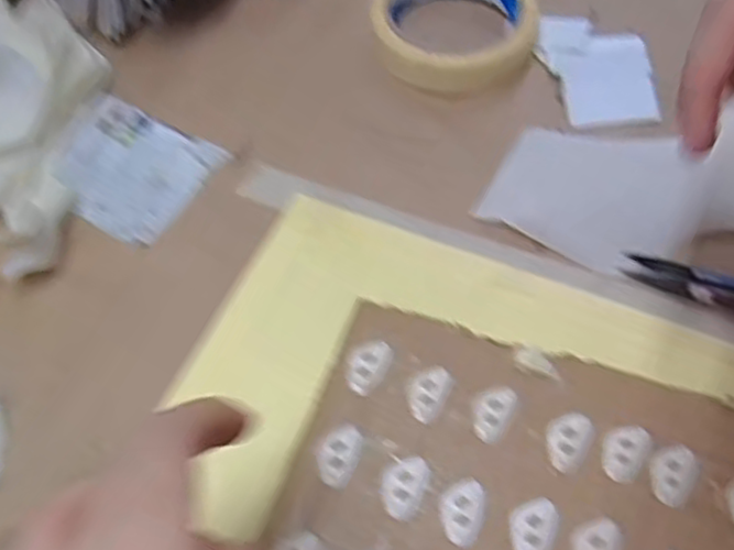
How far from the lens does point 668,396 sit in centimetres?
32.7

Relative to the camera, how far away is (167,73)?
450mm

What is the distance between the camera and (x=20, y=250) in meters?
0.359

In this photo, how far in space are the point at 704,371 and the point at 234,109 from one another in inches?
11.12

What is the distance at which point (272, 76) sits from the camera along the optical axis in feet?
1.461

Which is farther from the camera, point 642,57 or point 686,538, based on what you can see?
point 642,57

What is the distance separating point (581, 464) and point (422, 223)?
0.477 feet

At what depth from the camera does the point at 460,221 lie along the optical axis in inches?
15.33

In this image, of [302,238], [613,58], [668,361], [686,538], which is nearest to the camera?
[686,538]

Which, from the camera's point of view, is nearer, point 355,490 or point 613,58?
point 355,490

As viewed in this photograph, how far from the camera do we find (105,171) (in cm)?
41.1

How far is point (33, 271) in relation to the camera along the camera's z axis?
1.190 ft

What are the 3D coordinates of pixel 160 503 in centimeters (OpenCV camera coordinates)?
(-5.2, 5.7, 19.5)

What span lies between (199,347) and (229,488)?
0.072 m

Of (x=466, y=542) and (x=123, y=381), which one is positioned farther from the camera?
(x=123, y=381)

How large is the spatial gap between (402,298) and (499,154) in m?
0.109

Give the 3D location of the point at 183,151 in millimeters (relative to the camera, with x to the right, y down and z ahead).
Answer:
(-99, -67, 417)

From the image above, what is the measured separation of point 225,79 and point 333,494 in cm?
25.2

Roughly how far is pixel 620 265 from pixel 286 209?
0.563ft

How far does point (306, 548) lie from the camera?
301 mm

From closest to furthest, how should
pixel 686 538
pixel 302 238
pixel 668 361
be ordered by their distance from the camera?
pixel 686 538
pixel 668 361
pixel 302 238

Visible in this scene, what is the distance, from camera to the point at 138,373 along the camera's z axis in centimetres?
34.9

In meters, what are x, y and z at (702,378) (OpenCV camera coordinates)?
(0.151, 0.047, 0.331)
